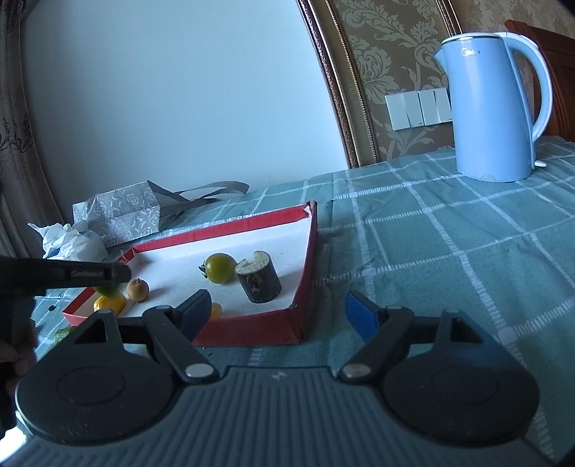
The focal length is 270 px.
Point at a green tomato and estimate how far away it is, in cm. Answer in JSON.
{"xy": [218, 268], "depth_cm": 27.8}
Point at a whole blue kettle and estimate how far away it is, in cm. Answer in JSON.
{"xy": [496, 133], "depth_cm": 28.0}
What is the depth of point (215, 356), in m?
0.19
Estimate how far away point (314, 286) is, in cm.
24.1
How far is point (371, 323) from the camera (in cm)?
9.9
